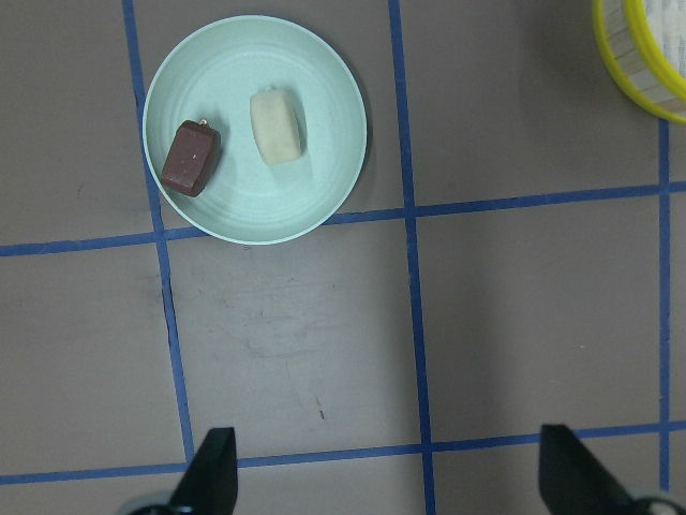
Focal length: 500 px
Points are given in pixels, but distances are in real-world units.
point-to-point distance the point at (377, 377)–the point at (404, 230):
14.9 cm.
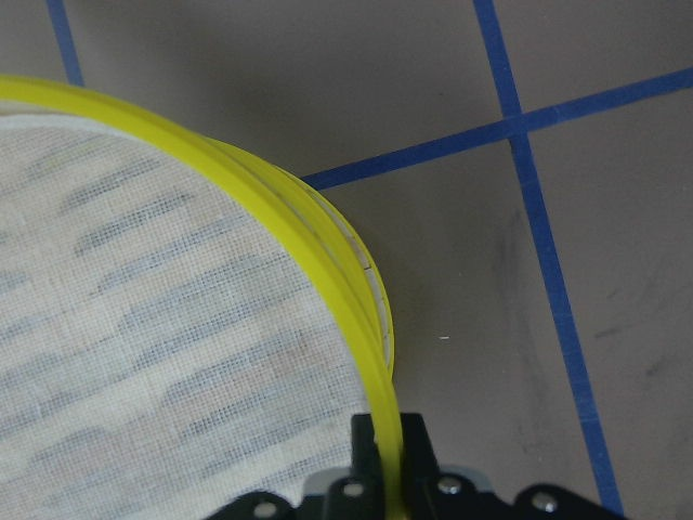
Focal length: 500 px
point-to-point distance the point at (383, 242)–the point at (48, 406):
17.3 cm.
